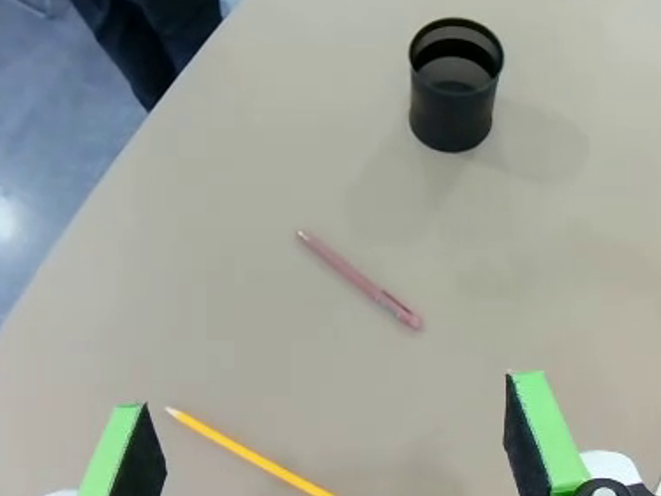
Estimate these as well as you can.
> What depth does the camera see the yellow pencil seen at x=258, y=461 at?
about 51.4 cm
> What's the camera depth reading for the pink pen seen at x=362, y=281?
about 56.2 cm
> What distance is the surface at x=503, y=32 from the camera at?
about 64.4 cm
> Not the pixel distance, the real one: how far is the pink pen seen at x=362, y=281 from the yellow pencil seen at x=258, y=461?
about 18.0 cm
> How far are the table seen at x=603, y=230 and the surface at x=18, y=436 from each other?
about 58.6 cm
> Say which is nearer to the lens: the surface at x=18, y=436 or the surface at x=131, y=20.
the surface at x=18, y=436
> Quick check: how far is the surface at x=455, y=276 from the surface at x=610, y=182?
about 18.0 cm
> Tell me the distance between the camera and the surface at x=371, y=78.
about 64.1 cm
